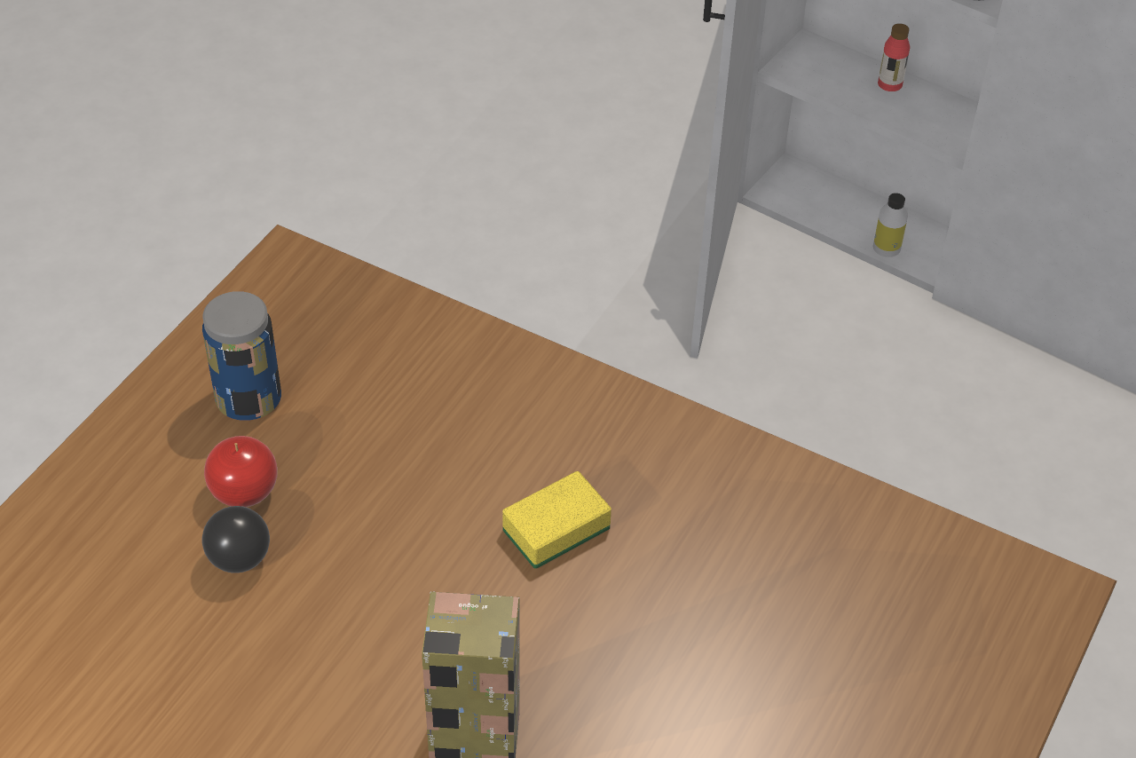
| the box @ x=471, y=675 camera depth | 5.2 feet |
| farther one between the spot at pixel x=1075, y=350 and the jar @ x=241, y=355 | the spot at pixel x=1075, y=350 |
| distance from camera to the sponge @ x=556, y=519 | 6.1 feet |
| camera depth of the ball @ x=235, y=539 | 5.9 feet |
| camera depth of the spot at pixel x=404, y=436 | 6.5 feet |
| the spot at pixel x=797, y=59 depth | 10.9 feet |
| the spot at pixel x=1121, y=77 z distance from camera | 9.3 feet |
